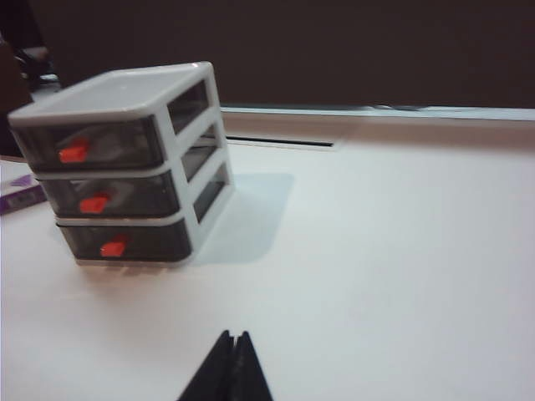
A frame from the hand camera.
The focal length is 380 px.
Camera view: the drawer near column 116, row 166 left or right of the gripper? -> Left.
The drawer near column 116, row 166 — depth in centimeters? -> Roughly 31.3 centimetres.
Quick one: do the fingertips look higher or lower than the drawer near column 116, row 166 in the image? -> Lower.
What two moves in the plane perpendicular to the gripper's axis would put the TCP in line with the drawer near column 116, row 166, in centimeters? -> 12.3 centimetres left, 5.9 centimetres down.
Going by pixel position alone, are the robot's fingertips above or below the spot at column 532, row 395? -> Above.
